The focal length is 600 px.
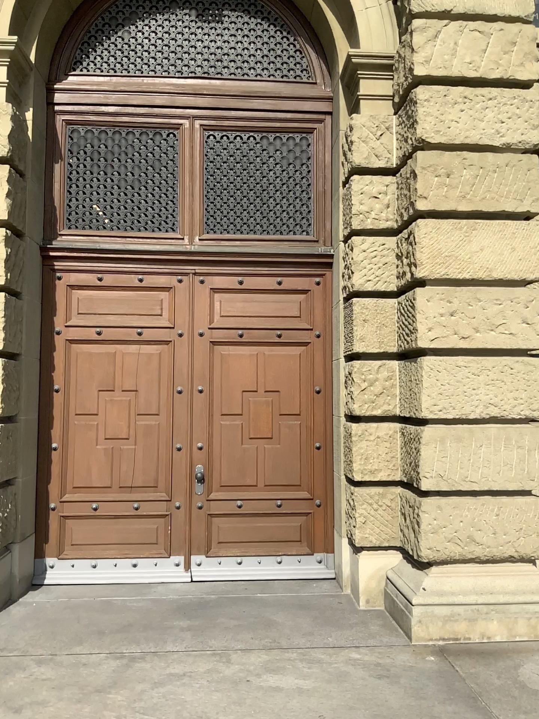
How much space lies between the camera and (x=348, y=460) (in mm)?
4910

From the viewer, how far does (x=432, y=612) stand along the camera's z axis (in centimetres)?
402

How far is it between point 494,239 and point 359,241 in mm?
1062

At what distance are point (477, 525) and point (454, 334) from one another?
53.9 inches

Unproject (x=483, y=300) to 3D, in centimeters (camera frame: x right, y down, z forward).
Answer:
(157, -37, 437)

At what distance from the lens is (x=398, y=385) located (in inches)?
181

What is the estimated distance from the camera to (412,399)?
453 centimetres

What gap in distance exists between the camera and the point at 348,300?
497cm

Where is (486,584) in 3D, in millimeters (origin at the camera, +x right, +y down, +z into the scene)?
(1493, 1597, 4109)

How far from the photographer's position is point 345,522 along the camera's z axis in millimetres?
4980

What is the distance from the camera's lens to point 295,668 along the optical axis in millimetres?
3588

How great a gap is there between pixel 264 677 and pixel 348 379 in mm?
2293

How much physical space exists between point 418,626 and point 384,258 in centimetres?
270

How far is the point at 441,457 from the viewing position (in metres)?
4.32

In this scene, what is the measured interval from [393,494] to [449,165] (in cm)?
252

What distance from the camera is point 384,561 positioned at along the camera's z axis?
456 cm

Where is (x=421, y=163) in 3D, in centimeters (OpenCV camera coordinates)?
(115, -142, 450)
